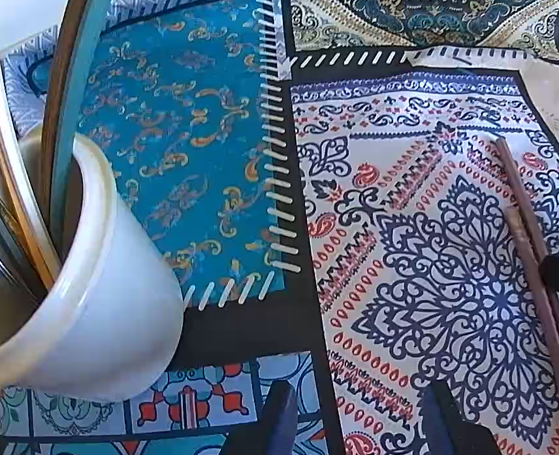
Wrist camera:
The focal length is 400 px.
### Is distance camera to point (100, 416) smaller than 10 cm?
No

### What distance separates point (20, 356) from the camera, in centimeters? Leave out the unit.
9.2

### Estimate the true distance between point (303, 12) and point (447, 31). Give it in centimeters. Leave out the unit.
11.6

